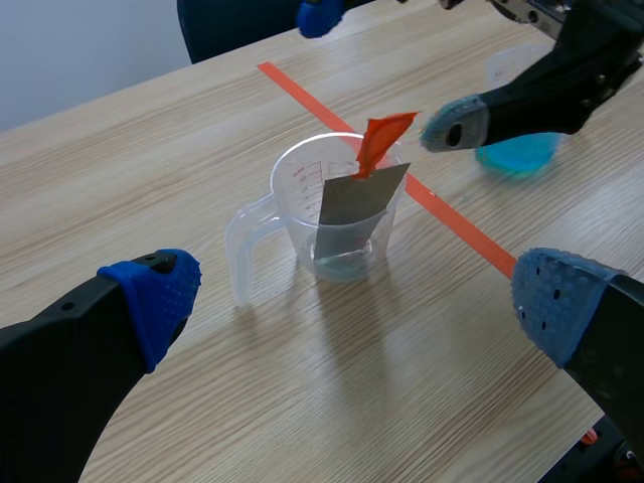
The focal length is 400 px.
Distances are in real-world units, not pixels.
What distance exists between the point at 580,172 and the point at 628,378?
14.87 inches

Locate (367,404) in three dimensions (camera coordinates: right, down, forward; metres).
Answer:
(0.028, 0.104, 0.266)

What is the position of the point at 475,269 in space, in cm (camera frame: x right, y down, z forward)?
(12.4, 1.6, 32.5)

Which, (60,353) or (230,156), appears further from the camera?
(230,156)

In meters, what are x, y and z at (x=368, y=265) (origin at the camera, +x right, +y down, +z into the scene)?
(0.035, 0.013, 0.322)

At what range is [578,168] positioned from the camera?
389 millimetres

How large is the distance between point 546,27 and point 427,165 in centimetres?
21.3

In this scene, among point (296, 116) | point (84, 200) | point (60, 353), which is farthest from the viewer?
point (296, 116)

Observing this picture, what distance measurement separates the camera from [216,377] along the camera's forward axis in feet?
0.928

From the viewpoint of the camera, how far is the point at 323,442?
0.253 meters

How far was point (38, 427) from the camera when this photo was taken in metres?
0.066

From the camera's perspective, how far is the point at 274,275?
33.2 centimetres

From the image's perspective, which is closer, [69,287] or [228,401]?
[228,401]

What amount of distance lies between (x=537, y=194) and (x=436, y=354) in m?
0.196

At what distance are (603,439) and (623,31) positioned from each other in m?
0.229

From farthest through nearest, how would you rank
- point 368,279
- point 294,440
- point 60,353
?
point 368,279
point 294,440
point 60,353

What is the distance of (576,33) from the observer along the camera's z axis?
16.4cm

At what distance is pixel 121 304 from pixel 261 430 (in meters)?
0.205

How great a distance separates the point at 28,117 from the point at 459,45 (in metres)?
0.813

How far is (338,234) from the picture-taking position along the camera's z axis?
258mm

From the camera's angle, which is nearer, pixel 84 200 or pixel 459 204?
pixel 459 204

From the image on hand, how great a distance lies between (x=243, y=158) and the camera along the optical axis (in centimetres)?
42.3

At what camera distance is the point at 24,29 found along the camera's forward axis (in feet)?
2.457
